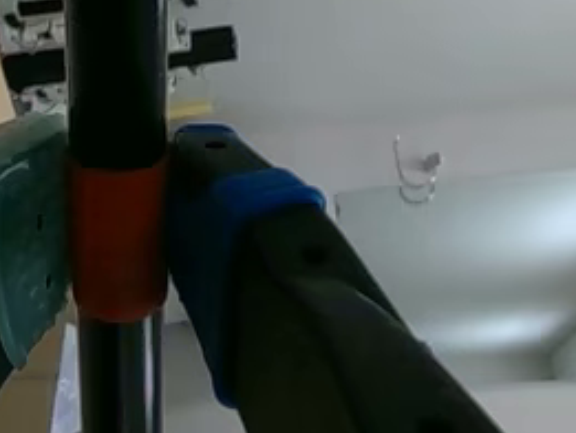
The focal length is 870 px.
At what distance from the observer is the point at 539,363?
237.0 cm

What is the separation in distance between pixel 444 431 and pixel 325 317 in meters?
0.016

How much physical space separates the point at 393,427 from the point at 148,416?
66mm

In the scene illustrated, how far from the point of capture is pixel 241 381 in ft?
0.327

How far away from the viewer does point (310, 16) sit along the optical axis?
2.040 metres

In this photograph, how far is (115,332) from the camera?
0.118 m

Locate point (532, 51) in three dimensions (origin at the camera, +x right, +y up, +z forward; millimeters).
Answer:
(621, 422, 2242)

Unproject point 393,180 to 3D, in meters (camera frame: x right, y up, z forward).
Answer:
(0.290, 0.105, 2.461)

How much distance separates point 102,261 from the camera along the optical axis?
0.113 metres

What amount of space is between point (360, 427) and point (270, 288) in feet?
0.075

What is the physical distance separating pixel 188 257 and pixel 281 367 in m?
0.027

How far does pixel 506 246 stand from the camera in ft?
7.959

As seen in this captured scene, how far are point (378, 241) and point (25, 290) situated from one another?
2353 millimetres

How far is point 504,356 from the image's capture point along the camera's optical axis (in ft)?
7.808

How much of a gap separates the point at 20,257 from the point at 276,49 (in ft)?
6.806

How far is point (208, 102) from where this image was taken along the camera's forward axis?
2265 mm

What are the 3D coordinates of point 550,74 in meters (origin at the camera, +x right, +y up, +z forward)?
(0.693, 0.381, 2.342)

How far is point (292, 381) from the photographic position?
8.4 cm
